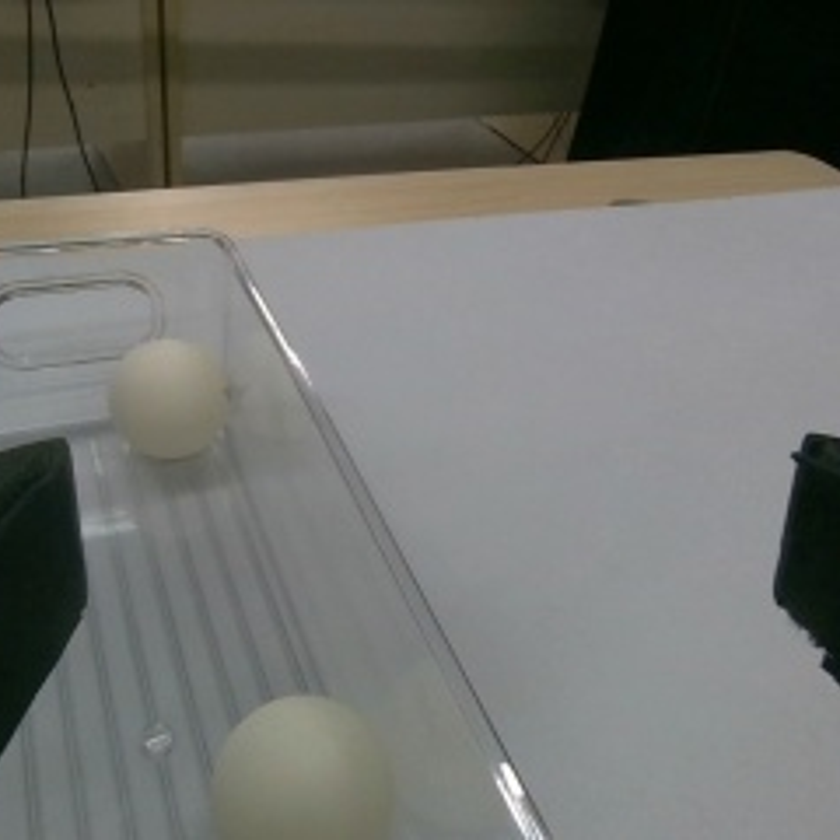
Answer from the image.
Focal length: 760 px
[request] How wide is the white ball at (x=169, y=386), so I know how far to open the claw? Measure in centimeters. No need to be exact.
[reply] 4cm
